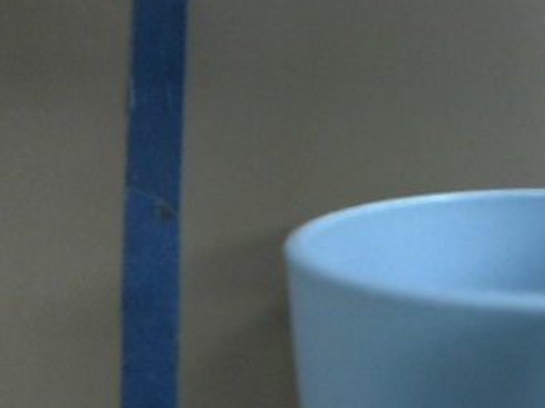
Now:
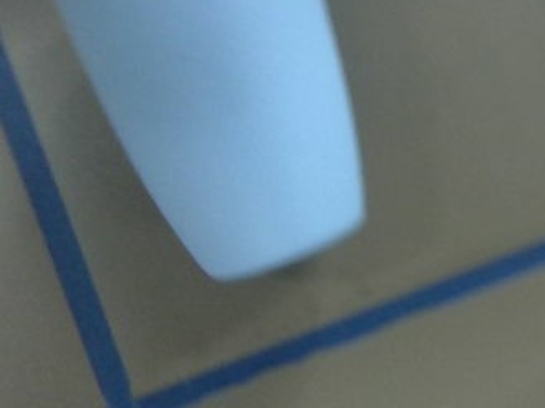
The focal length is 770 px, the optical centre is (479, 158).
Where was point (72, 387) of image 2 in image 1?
out of view
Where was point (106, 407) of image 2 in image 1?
out of view
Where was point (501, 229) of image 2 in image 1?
out of view
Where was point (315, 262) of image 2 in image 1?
out of view
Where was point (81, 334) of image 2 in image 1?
out of view
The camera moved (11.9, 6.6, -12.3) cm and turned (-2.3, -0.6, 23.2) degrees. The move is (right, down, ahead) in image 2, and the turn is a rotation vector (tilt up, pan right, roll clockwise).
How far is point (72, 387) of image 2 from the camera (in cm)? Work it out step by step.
Same point in image 1: out of view, so can't triangulate
Estimated depth ≈ 26.9 cm
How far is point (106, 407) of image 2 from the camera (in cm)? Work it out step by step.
Same point in image 1: out of view, so can't triangulate
Estimated depth ≈ 27.1 cm
